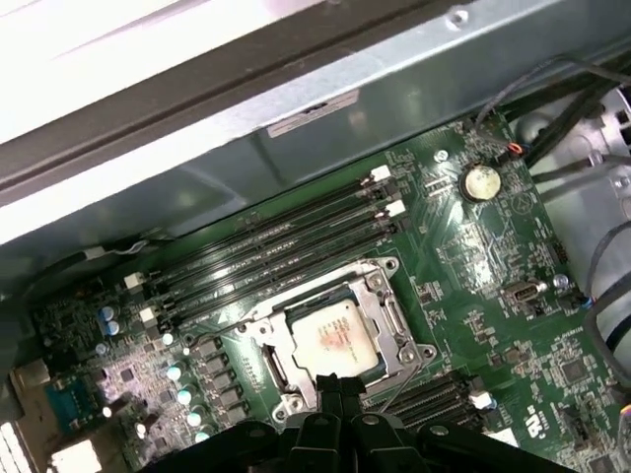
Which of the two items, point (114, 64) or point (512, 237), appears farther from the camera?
point (114, 64)

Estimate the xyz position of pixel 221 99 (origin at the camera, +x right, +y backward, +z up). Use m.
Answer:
(-0.019, -0.079, 0.029)

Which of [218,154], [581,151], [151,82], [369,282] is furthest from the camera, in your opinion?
[581,151]

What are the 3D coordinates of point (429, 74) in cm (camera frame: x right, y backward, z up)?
(3.8, -13.0, 5.6)

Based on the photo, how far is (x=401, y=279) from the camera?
227 millimetres

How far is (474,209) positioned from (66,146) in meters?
0.206

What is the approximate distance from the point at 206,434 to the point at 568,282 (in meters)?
0.227

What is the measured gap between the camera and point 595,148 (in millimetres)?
243

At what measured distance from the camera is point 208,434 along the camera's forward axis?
224 mm

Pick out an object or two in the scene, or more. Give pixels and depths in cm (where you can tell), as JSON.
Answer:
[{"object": "coin battery", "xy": [480, 181], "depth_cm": 22.1}, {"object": "cpu cover", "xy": [391, 319], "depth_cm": 22.1}, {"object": "thin wire lever", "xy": [394, 396]}]

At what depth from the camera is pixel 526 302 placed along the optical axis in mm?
221

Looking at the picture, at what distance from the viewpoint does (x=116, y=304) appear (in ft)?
0.753

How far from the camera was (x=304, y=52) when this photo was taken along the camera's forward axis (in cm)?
7.8

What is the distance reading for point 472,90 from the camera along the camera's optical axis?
18.1cm

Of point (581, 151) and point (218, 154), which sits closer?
point (218, 154)

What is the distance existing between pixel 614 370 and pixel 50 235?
287 millimetres

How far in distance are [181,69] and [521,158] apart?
198 millimetres

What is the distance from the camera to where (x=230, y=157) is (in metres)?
0.125
